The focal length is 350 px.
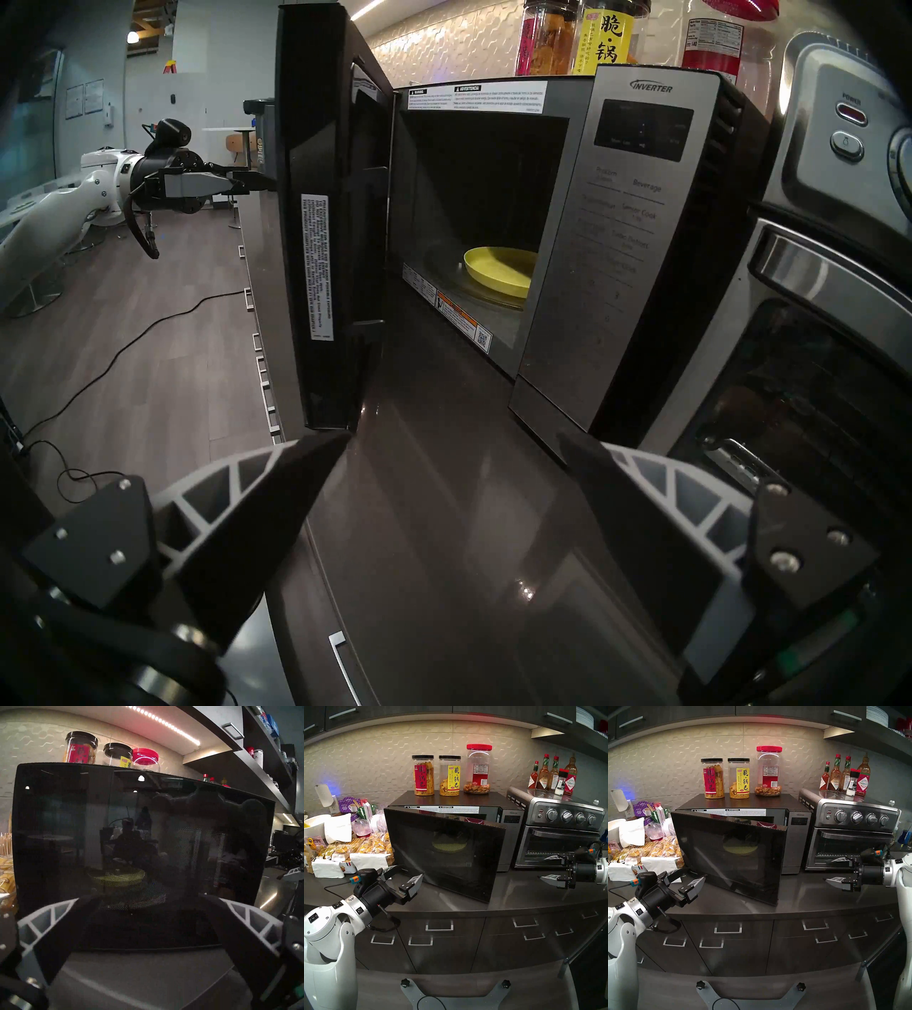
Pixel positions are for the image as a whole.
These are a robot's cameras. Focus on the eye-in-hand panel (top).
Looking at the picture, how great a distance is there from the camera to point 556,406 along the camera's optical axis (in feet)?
0.942

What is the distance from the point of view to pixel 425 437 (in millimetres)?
317

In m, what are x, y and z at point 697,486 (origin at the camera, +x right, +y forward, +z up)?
(0.054, 0.068, -0.031)

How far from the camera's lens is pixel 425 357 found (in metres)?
0.428

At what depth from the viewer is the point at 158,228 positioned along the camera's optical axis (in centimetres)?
336.9

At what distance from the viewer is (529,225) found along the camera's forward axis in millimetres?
764

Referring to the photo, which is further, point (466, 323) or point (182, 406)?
point (182, 406)

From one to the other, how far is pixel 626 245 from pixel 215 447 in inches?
59.66

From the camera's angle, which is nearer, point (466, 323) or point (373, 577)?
point (373, 577)

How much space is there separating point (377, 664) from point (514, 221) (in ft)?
2.464

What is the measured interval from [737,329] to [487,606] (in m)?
0.220

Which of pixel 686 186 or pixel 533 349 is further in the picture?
pixel 533 349

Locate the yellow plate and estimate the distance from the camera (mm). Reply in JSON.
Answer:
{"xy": [499, 271], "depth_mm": 507}

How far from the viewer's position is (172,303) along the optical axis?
2087mm

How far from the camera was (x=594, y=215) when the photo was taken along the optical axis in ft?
0.732

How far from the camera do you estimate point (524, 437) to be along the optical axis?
0.332m

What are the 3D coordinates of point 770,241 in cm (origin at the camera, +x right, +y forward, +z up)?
(15.4, 14.2, 5.0)

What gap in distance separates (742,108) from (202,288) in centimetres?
291.5
